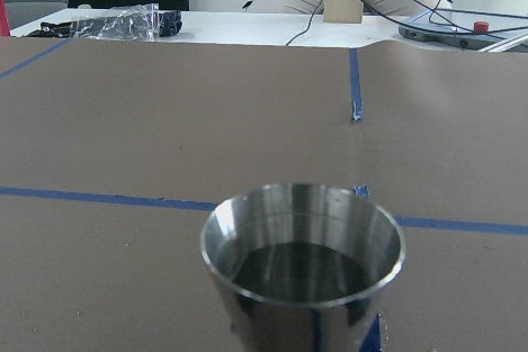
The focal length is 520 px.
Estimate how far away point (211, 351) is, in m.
0.238
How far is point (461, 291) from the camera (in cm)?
27.2
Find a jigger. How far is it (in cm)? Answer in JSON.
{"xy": [302, 258], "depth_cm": 14.2}
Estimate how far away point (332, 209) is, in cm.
13.9
